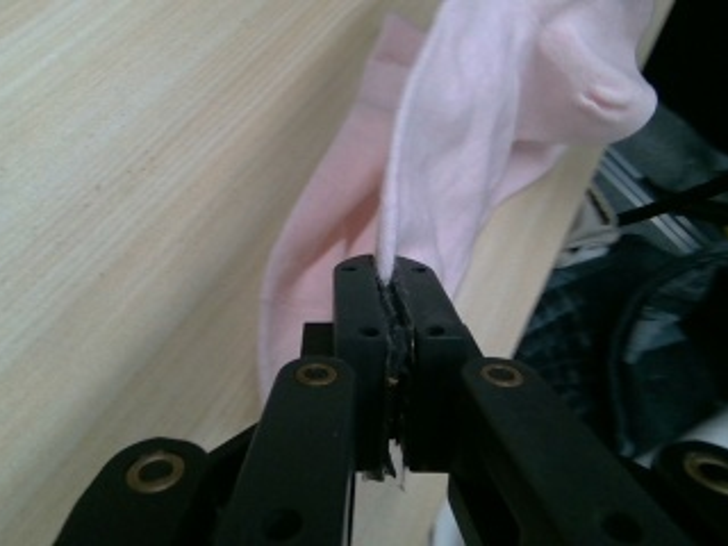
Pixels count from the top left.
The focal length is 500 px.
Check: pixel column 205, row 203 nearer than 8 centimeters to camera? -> no
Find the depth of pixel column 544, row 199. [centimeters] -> about 23.1 centimeters
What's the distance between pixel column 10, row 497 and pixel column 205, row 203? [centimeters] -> about 9.9 centimeters
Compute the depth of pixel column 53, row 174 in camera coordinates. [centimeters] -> about 14.7 centimeters
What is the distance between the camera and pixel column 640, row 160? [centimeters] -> about 131.6 centimeters
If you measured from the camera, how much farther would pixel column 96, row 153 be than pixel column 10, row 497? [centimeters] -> about 3.2 centimeters
